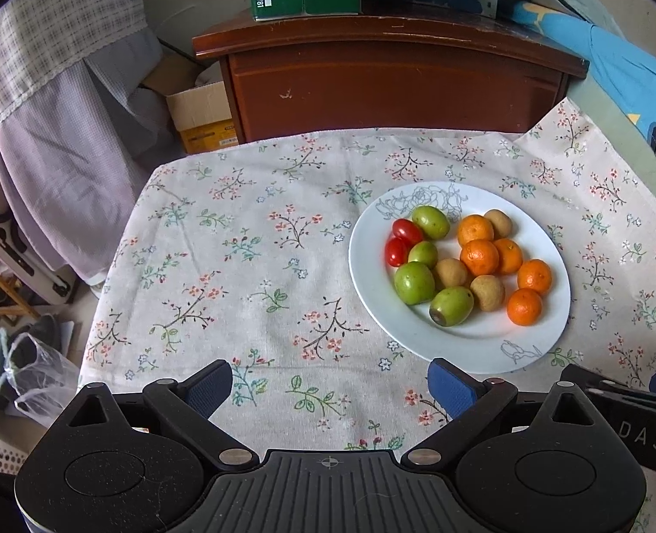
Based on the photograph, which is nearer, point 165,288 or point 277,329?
point 277,329

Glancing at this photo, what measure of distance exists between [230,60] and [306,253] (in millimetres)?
248

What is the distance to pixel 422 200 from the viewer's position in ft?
1.00

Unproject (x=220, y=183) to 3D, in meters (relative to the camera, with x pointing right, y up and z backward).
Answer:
(-0.128, 0.100, -0.361)

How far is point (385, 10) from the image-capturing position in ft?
0.96

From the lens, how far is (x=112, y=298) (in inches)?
10.37

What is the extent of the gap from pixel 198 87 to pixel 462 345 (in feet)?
1.69

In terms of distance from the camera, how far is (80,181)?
422 millimetres

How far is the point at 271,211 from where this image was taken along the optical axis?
1.066 ft

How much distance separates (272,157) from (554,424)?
0.38m

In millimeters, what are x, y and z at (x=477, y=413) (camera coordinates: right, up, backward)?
(41, -39, -74)

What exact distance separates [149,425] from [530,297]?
0.25m

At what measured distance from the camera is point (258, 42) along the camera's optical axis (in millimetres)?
278

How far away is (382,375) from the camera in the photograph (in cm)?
21.4

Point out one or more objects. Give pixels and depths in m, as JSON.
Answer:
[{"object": "white plate", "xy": [468, 354], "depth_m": 0.207}, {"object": "floral tablecloth", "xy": [252, 263], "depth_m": 0.284}, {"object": "dark wooden cabinet", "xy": [391, 74], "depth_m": 0.325}]

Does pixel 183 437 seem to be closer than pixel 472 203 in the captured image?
Yes

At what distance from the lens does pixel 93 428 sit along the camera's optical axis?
0.184 ft

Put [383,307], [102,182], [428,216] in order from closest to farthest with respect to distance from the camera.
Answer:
1. [383,307]
2. [428,216]
3. [102,182]
